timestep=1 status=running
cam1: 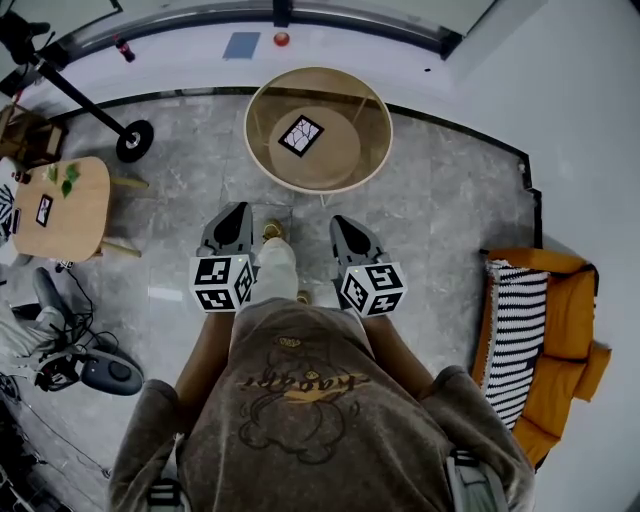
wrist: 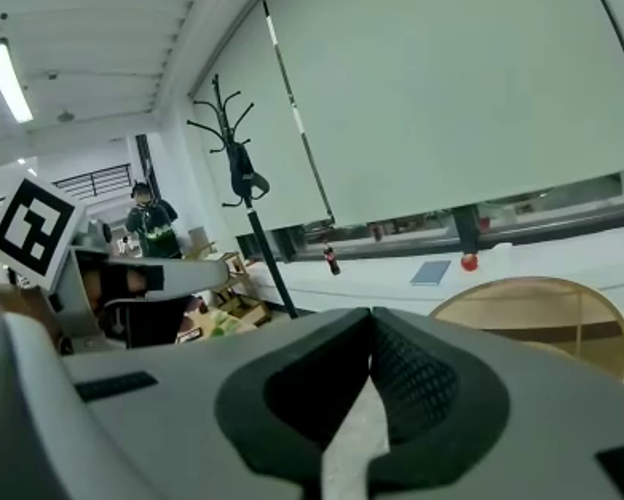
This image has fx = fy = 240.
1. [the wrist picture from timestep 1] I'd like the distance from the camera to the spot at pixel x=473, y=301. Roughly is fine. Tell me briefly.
The depth is 30 inches.
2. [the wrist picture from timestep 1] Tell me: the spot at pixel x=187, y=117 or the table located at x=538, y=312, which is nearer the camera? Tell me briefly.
It's the table located at x=538, y=312.
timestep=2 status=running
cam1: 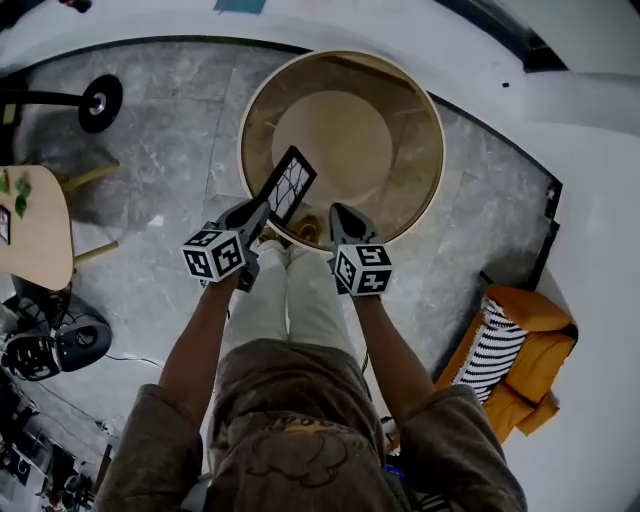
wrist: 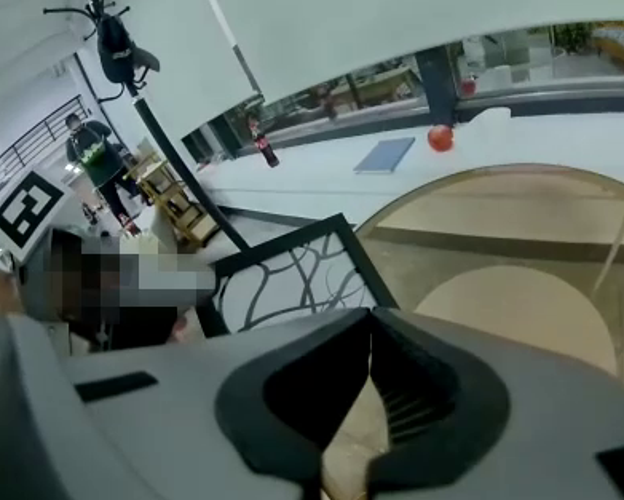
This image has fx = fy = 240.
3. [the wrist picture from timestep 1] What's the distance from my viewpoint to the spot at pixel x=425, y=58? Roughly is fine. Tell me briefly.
30 inches or so.
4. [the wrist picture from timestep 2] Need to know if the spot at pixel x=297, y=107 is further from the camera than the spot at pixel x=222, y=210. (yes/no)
No.
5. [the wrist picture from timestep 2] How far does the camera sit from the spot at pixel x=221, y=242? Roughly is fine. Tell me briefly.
Roughly 72 inches from the viewpoint.
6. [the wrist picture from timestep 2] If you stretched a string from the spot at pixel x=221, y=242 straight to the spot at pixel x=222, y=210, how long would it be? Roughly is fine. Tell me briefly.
Roughly 18 inches.
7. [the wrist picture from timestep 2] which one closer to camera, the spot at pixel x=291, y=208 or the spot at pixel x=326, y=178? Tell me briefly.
Closer: the spot at pixel x=326, y=178
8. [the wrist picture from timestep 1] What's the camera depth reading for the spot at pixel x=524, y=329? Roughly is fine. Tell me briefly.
Depth: 26 inches.
